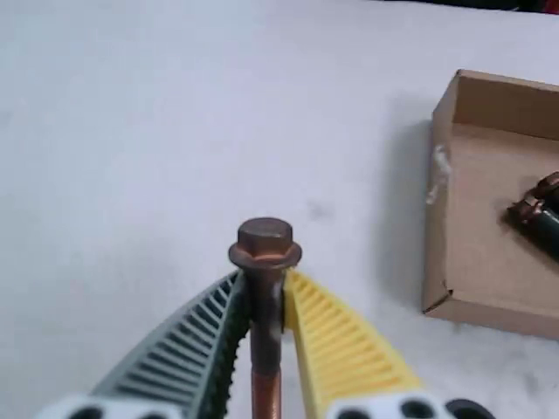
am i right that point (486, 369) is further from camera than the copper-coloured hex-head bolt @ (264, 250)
Yes
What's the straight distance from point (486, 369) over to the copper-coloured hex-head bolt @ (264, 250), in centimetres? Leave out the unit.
17
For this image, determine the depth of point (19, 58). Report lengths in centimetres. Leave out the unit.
32
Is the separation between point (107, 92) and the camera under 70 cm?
Yes
